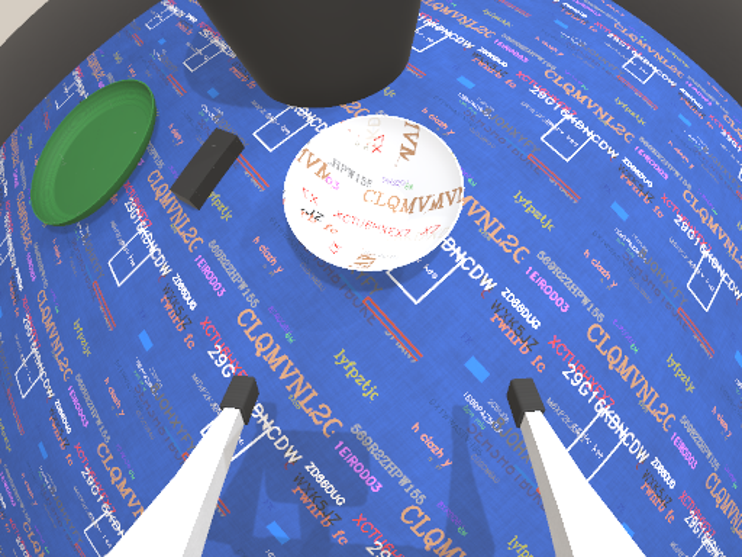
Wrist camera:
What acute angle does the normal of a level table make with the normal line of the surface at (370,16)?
approx. 83 degrees
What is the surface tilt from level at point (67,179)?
approx. 0 degrees
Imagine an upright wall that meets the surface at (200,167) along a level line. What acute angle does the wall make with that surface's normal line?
approx. 1 degree
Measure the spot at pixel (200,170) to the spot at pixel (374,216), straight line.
approx. 6.3 in
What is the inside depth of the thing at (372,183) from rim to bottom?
approx. 1.6 in
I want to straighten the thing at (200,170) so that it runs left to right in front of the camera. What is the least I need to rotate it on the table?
approx. 61 degrees
